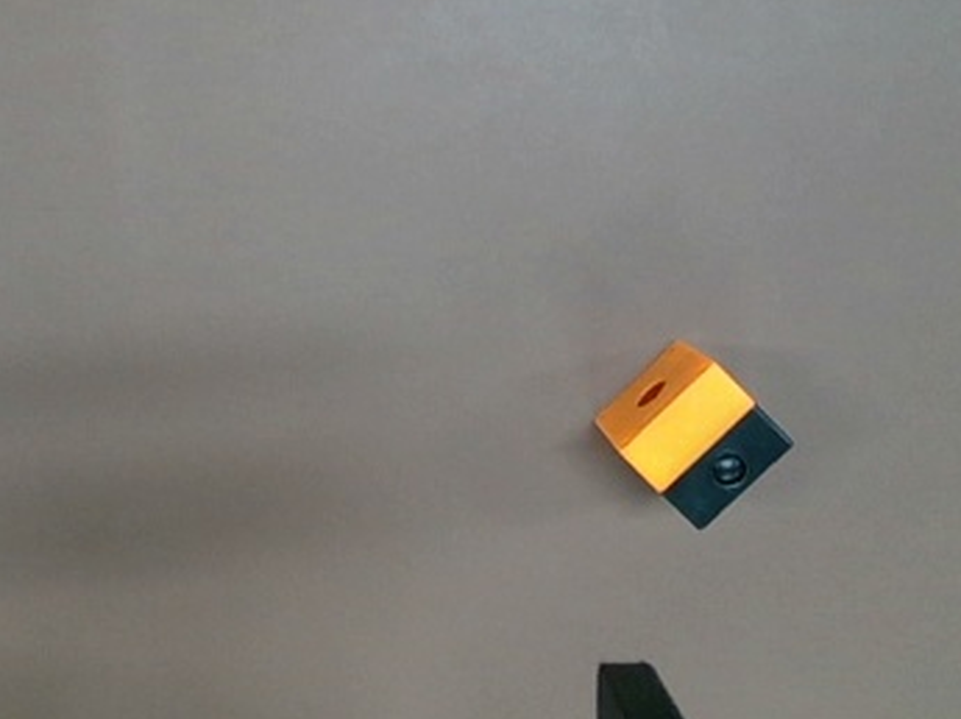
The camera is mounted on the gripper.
The orange-capped switch at (689, 430) measures 8.4 cm across.
As far as I can tell, the orange-capped switch at (689, 430) is 58.4 cm from the camera.
